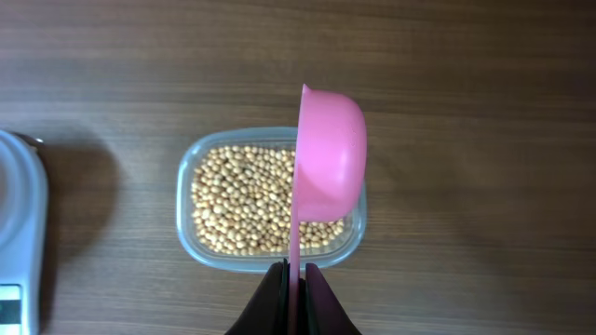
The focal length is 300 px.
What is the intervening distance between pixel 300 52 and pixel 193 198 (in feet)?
0.684

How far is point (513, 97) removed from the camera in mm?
346

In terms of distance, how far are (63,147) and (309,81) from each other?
285mm

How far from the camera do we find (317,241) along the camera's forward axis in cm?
28.1

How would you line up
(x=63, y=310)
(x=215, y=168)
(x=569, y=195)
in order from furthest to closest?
(x=569, y=195)
(x=63, y=310)
(x=215, y=168)

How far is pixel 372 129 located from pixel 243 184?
16.0 centimetres

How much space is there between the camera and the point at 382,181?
33.0 centimetres

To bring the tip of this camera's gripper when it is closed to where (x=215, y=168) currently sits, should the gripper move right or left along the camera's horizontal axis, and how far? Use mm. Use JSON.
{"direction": "left", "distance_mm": 69}

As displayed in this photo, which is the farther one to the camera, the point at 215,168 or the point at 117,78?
the point at 117,78

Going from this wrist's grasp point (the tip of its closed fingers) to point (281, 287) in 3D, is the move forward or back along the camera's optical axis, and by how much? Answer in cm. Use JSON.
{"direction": "back", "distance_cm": 1.9}

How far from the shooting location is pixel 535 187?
0.330 meters

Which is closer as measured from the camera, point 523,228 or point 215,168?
point 215,168

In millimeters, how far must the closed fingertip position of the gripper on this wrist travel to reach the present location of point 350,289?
244

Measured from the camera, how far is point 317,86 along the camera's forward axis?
0.346m

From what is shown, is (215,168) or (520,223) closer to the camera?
(215,168)

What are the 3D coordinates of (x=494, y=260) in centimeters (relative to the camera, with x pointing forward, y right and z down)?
(31.8, 21.3, 9.9)

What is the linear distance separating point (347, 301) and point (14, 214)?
1.111 ft

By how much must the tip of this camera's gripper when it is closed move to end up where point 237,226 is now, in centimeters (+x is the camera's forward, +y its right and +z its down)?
(16.4, -4.9, 1.6)

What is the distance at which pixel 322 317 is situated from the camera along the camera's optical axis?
2.39 inches

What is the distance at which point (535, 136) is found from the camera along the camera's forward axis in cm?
33.9

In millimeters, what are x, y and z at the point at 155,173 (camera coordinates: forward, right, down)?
(329, -153, 7)

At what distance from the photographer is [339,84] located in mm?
346

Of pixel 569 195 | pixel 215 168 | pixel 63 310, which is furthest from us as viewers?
pixel 569 195

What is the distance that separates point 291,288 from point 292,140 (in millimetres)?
199

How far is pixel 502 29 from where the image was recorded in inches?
14.13

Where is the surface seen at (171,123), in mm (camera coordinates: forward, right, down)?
(338, -138, -49)

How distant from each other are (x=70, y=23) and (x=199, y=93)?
18.1 cm
